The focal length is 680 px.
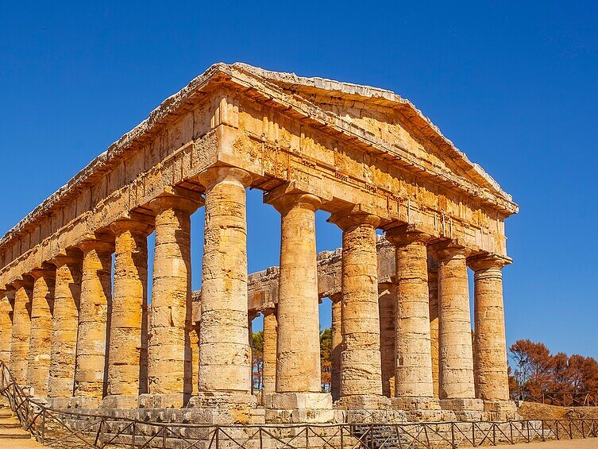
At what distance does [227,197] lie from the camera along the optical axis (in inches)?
687

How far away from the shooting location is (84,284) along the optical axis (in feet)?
77.1

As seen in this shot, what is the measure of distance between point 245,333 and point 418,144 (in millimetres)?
10978

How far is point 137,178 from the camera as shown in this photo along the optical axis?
20939 mm

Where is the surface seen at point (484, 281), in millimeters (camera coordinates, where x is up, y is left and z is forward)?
(-2245, -7295, 27280)

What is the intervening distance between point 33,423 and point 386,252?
16224 millimetres

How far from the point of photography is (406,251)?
23333 mm

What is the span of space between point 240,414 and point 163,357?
3195 millimetres

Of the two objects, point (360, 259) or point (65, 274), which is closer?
point (360, 259)

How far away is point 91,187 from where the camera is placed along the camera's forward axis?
79.5 ft

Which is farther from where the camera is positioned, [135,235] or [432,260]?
[432,260]

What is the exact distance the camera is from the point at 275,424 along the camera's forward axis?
51.1ft

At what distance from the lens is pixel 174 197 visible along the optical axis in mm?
19328

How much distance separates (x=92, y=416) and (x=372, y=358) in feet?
26.3

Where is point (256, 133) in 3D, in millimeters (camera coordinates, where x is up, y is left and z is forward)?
(2452, 1154, 18165)

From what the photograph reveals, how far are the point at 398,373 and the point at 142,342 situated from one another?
839 centimetres

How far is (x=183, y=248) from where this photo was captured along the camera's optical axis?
19.5m

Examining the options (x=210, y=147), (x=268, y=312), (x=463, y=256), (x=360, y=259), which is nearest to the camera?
(x=210, y=147)

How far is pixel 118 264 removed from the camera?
21.6 metres

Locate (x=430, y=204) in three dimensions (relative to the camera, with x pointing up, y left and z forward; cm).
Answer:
(71, -460, 2428)

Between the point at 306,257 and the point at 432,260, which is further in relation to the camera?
the point at 432,260

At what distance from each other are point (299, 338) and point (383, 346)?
1124 cm

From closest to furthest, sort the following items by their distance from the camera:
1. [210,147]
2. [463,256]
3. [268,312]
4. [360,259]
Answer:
[210,147] < [360,259] < [463,256] < [268,312]
